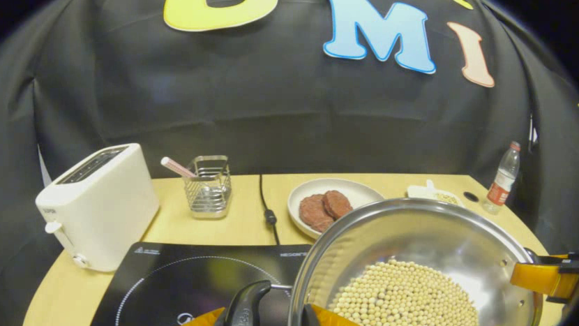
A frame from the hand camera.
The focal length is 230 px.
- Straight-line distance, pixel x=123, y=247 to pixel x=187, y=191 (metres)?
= 0.184
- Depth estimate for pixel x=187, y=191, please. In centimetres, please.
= 42.1
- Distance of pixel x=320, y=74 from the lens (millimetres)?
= 570
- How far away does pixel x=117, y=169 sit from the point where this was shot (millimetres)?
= 303
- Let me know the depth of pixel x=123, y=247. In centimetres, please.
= 28.3
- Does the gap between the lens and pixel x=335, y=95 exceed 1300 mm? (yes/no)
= no
